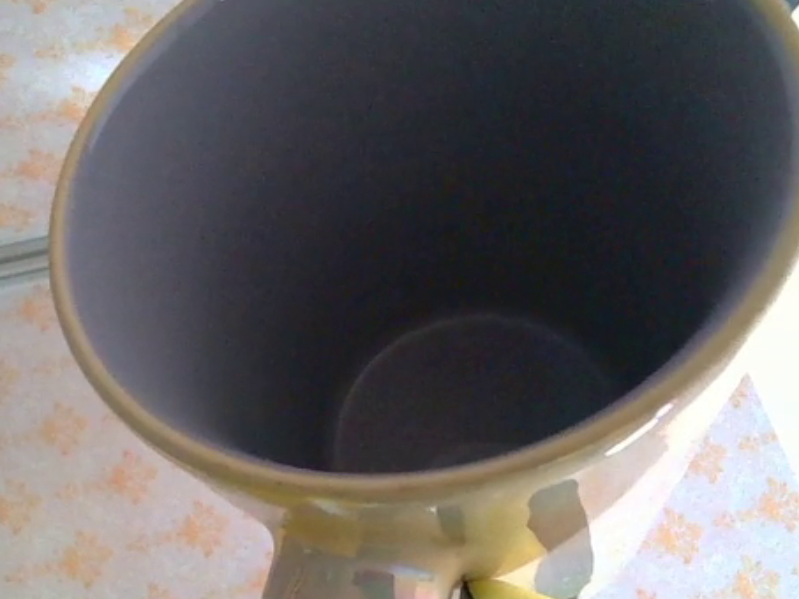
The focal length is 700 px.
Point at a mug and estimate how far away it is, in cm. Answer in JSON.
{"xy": [433, 222], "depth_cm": 14.1}
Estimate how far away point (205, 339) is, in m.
0.114
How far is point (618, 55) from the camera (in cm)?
9.8
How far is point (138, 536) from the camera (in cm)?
72.2
